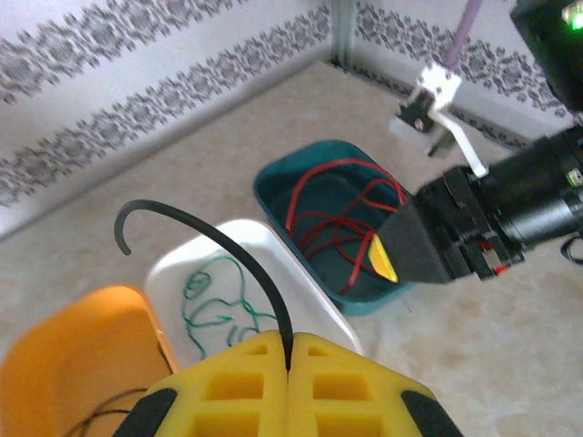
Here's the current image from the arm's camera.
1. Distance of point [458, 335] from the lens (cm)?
39.6
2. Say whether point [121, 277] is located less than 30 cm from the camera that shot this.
no
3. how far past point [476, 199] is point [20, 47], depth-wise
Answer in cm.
25.3
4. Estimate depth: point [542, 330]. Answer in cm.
39.0
